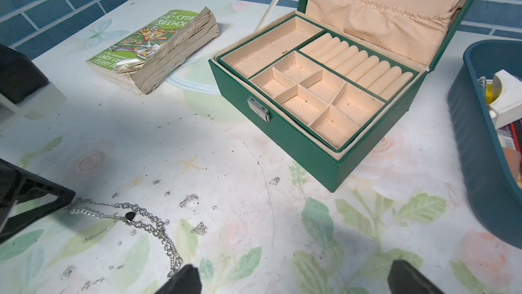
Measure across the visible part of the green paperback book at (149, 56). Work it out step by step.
Physical span ≈ 21.3 cm
Endpoints: (111, 80), (214, 18)
Apparent span = sqrt((214 - 111)^2 + (80 - 18)^2) = 120 px
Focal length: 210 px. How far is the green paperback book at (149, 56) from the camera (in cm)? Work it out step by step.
Distance from the camera = focal length * physical span / apparent span = 210 * 21.3 / 120 = 37.3 cm
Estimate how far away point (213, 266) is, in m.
0.21
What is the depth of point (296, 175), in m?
0.26
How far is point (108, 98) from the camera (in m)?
0.36
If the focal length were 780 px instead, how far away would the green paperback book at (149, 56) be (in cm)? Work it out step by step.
Distance from the camera = focal length * physical span / apparent span = 780 * 21.3 / 120 = 138.4 cm
